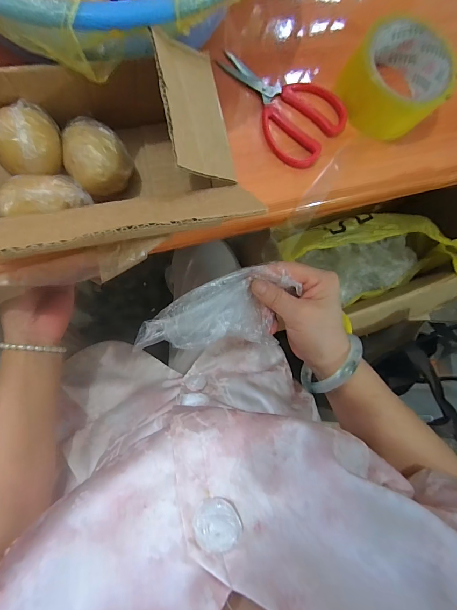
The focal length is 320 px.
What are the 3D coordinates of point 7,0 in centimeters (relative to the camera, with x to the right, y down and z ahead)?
(-13.3, -18.2, 18.6)

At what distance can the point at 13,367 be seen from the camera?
0.306 meters

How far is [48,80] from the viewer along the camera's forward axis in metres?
0.244

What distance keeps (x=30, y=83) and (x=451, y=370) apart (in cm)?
85.2

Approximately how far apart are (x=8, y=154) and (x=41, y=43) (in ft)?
0.267

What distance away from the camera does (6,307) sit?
1.020 feet

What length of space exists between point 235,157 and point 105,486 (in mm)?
311

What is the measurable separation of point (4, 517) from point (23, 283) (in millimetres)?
208

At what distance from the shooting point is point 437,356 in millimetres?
751

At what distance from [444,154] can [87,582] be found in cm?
51.0

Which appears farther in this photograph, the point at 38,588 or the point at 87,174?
the point at 87,174

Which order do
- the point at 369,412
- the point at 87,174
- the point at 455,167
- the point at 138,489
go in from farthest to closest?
the point at 455,167 → the point at 369,412 → the point at 87,174 → the point at 138,489

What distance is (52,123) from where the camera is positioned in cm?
25.1

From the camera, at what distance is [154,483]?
20.7 cm

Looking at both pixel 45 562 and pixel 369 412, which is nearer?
pixel 45 562

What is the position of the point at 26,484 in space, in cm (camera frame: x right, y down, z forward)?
(-19.2, 16.9, 27.9)

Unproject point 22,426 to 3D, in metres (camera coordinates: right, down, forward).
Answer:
(-0.200, 0.118, 0.289)

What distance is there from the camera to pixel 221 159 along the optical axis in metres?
0.238

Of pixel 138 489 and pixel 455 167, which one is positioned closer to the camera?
pixel 138 489

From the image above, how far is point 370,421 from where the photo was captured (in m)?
0.327

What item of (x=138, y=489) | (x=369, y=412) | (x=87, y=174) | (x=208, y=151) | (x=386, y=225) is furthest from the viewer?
(x=386, y=225)

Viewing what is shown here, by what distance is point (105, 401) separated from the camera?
0.417m

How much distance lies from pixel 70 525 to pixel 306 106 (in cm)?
41.3
